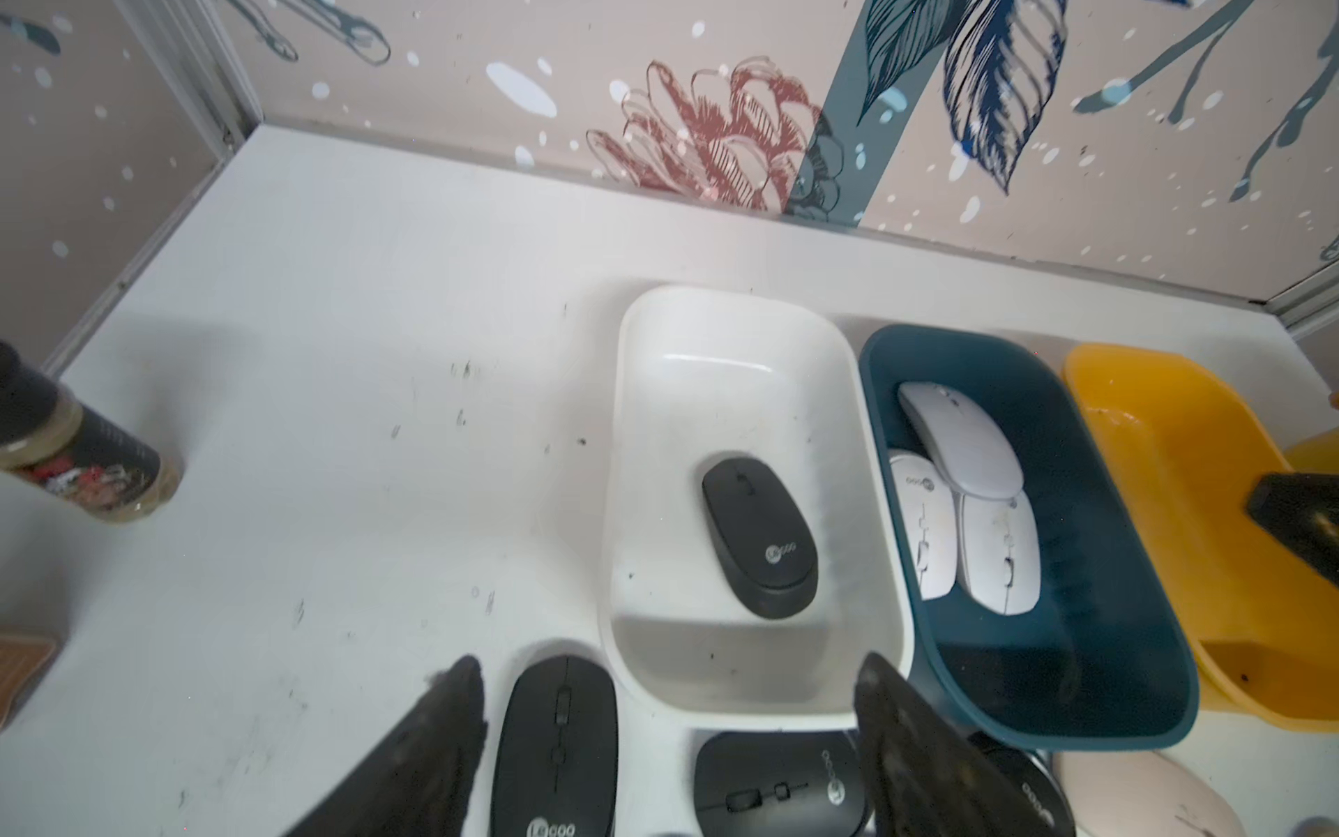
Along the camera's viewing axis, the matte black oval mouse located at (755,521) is 28.9cm out.
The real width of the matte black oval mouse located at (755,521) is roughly 5.8cm.
